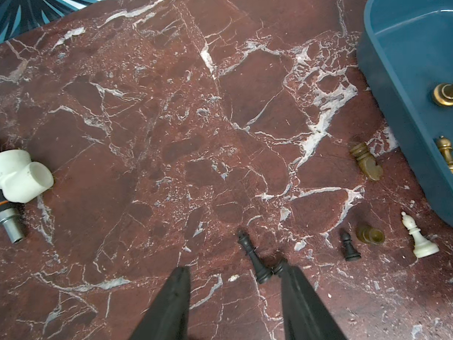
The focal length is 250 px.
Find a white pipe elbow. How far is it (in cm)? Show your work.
Location: (22, 174)
Endpoints: (4, 151), (35, 197)
Apparent size = √((35 - 4)² + (197 - 151)²) = 55 px
Actual size ≈ 6.3 cm
Distance from the camera = focal length × actual size / apparent size = 250 × 6.3 / 55 = 28.6 cm
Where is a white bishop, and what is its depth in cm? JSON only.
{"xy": [417, 237], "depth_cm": 23.3}
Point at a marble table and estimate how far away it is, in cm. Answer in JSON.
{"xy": [148, 105], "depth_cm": 32.2}
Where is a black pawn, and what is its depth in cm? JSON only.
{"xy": [350, 246], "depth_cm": 24.0}
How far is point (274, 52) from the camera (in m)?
0.318
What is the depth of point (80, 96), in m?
0.341
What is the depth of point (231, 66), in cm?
32.1
